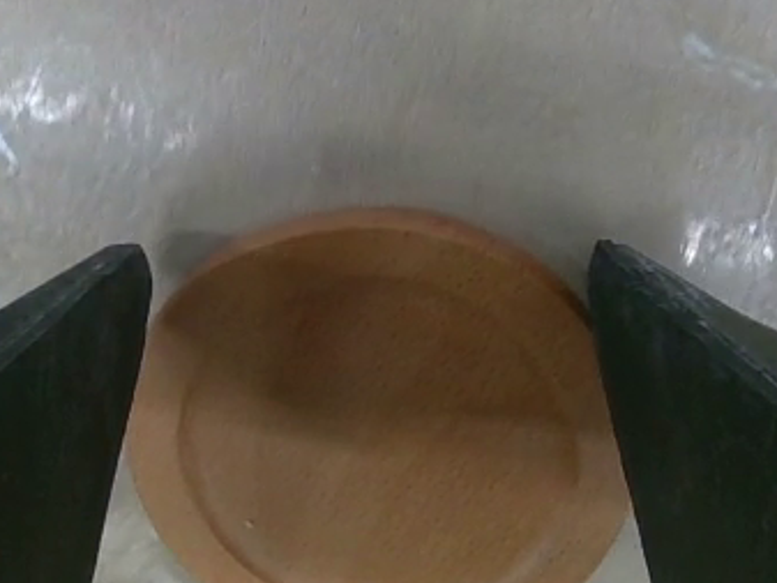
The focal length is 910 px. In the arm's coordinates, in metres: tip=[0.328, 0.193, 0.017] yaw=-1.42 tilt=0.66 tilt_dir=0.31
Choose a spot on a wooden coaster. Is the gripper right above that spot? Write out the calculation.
Wooden coaster: at (370, 441)
Where the gripper would land: (367, 266)
Gap right in the picture ≈ 0.000 m
Gap up in the picture ≈ -0.031 m
Picture right, in the arm's axes = (cos(yaw), sin(yaw)) = (cos(-1.42), sin(-1.42)) = (0.150, -0.989)
Picture up, in the arm's axes = (-sin(yaw), cos(yaw)) = (0.989, 0.150)
Move = gap right × picture right + gap up × picture up = 0.000 × (0.150, -0.989) + (-0.031) × (0.989, 0.150) = (-0.031, -0.005) m
New position = tip + move = (0.328, 0.193) + (-0.031, -0.005) = (0.297, 0.188) m
Length of the move = √((-0.031)² + (-0.005)²) = 0.031 m
Lined up (within 0.02 m)? 0.031 ≥ 0.02, so no
